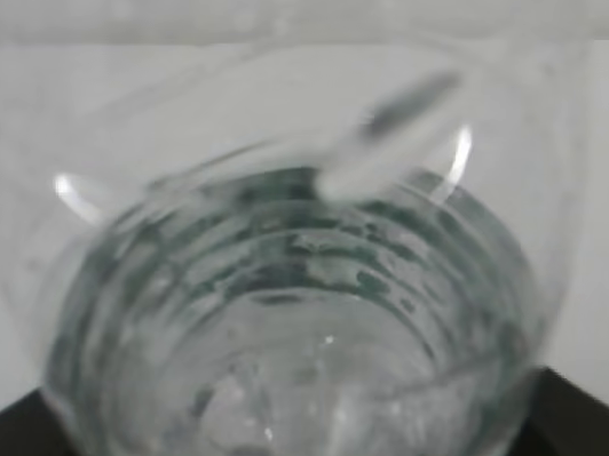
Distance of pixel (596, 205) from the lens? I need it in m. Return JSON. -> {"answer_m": 0.208}
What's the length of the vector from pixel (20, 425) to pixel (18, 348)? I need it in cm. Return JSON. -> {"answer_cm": 13.1}
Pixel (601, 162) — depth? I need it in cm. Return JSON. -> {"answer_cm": 22.7}
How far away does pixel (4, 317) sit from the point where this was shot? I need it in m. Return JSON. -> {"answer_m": 0.201}
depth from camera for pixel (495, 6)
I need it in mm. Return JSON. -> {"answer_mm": 333}
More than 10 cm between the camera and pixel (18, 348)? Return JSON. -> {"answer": true}
